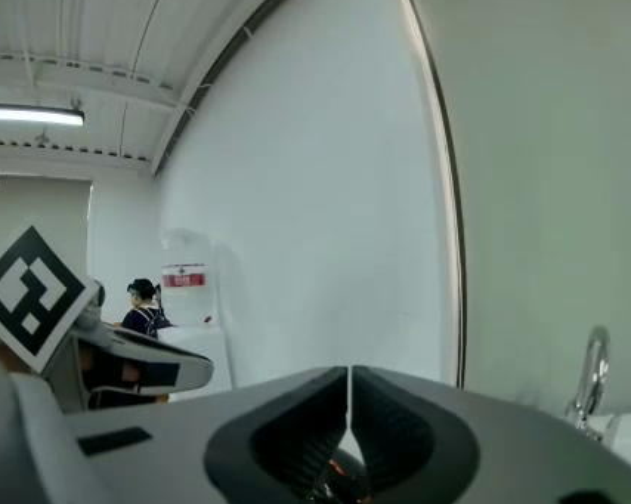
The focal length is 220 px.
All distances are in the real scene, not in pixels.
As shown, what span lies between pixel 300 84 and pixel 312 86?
7.6 cm

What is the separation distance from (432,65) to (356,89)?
257mm

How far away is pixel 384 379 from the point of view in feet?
0.277

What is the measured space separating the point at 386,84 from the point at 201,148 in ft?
4.555

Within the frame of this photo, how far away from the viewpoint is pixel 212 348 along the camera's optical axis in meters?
0.944

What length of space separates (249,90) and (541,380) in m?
1.571

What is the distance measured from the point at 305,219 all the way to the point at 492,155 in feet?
1.743

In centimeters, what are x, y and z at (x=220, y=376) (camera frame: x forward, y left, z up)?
(94.8, 45.4, -57.0)

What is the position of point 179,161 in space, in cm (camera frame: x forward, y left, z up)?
(189.6, 128.5, 82.6)

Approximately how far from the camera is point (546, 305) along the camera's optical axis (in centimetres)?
32.3

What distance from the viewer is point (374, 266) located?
494mm

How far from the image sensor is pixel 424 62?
476 millimetres

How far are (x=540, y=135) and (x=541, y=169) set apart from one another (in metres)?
0.087

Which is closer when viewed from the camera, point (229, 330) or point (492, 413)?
point (492, 413)

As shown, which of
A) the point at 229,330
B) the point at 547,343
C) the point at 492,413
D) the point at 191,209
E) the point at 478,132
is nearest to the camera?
the point at 492,413

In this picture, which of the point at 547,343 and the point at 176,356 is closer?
the point at 176,356

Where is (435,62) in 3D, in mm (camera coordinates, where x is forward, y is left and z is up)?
(490, -337, 579)

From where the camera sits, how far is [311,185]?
64.4cm

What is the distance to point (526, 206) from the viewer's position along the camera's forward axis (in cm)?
35.7

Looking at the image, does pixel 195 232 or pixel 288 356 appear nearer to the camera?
pixel 288 356

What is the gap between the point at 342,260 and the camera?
0.559 m

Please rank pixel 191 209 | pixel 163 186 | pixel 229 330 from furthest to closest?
pixel 163 186
pixel 191 209
pixel 229 330

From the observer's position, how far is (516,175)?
14.58 inches
